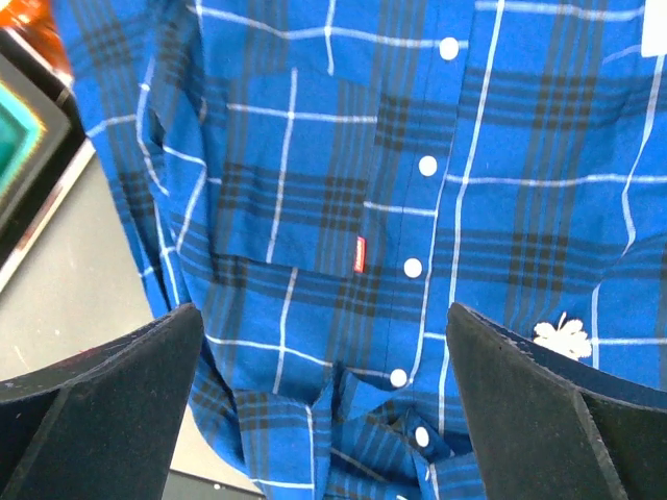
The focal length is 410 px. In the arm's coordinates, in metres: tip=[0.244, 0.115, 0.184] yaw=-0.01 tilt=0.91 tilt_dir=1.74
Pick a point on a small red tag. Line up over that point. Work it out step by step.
Small red tag: pixel (360, 259)
Where the gripper would land: (373, 283)
Gap right in the picture ≈ -0.010 m
Gap up in the picture ≈ 0.018 m
Picture right, in the arm's axes = (cos(yaw), sin(yaw)) = (cos(-0.01), sin(-0.01)) = (1.000, -0.010)
Picture up, in the arm's axes = (-sin(yaw), cos(yaw)) = (0.010, 1.000)
Move = gap right × picture right + gap up × picture up = -0.010 × (1.000, -0.010) + 0.018 × (0.010, 1.000) = (-0.010, 0.018) m
Goal = tip + move = (0.244, 0.115) + (-0.010, 0.018) = (0.234, 0.133) m
Length of the move = √((-0.010)² + 0.018²) = 0.021 m
Lined up to begin with (within 0.02 m)? 0.021 ≥ 0.02, so no
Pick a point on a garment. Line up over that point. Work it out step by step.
Garment: pixel (480, 140)
Where the gripper would land: (373, 283)
Gap right in the picture ≈ 0.077 m
Gap up in the picture ≈ 0.105 m
Picture right, in the arm's axes = (cos(yaw), sin(yaw)) = (cos(-0.01), sin(-0.01)) = (1.000, -0.010)
Picture up, in the arm's axes = (-sin(yaw), cos(yaw)) = (0.010, 1.000)
Move = gap right × picture right + gap up × picture up = 0.077 × (1.000, -0.010) + 0.105 × (0.010, 1.000) = (0.078, 0.104) m
Goal = tip + move = (0.244, 0.115) + (0.078, 0.104) = (0.322, 0.219) m
Length of the move = √(0.078² + 0.104²) = 0.130 m
Lined up to begin with (within 0.02 m)? 0.130 ≥ 0.02, so no
